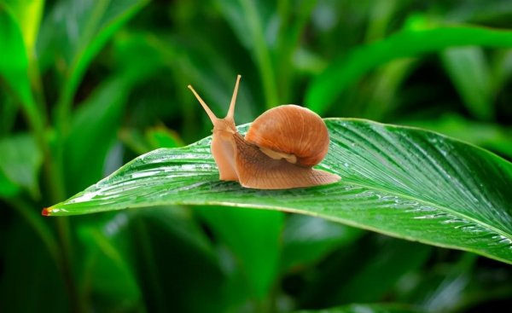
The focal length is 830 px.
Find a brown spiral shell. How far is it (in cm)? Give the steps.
Location: (291, 133)
Edges: (253, 123), (328, 143)
Size in pixels = sqrt((328 - 253)^2 + (143 - 123)^2) = 78 px
True size: about 3.6 cm
Distance = focal length * true size / size in pixels = 830 * 3.6 / 78 = 38.3 cm
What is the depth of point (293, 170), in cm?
39.1
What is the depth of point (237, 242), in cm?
54.5
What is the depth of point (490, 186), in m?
0.404
